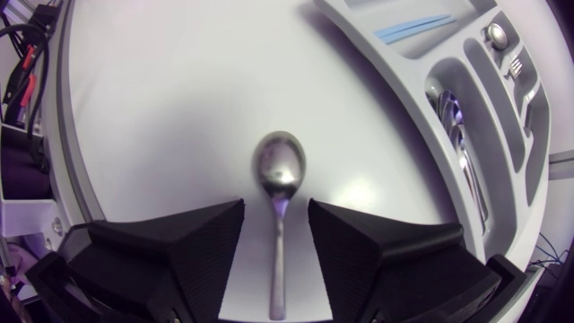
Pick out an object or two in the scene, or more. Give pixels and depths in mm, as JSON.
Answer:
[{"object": "loose metal spoon", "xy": [280, 175], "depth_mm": 125}]

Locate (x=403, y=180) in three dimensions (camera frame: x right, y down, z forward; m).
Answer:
(0.085, 0.020, 0.120)

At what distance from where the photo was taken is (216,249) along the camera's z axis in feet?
0.267

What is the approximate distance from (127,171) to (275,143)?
112 millimetres

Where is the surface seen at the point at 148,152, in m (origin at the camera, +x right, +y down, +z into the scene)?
(-0.091, 0.001, 0.122)

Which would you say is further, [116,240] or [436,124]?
[436,124]

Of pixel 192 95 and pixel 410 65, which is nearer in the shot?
pixel 410 65

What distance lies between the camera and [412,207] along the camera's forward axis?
11.7 cm

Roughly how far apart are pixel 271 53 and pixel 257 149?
0.068m

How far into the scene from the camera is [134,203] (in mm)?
117

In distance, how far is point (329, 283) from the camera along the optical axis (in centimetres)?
8.8

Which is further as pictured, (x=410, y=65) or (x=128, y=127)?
(x=128, y=127)

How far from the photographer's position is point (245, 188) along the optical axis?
119mm

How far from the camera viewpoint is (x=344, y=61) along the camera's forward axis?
130 millimetres

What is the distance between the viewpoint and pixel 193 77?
0.421ft

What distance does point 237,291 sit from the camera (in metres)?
0.111

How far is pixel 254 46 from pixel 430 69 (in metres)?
0.121

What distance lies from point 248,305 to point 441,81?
22.1 centimetres
